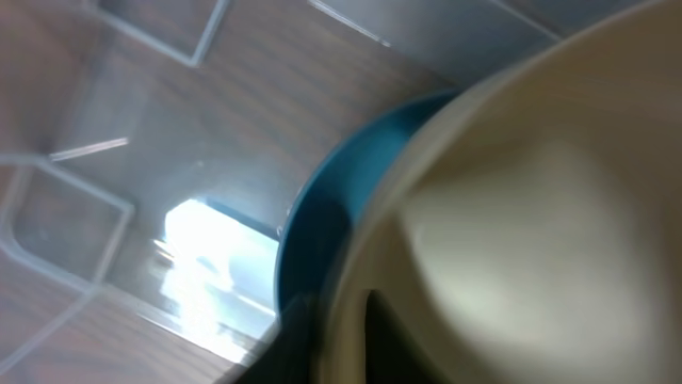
the depth at pixel [81, 128], in cm? -> 22.3cm
Of the two, pixel [611, 309] and pixel [25, 326], which one is farther back? -> Pixel [25, 326]
From this vantage point, how far off is pixel [18, 252], in cm? -> 23.8cm
For this image, determine the depth of pixel [156, 166]. Measure in cm. -> 22.6cm
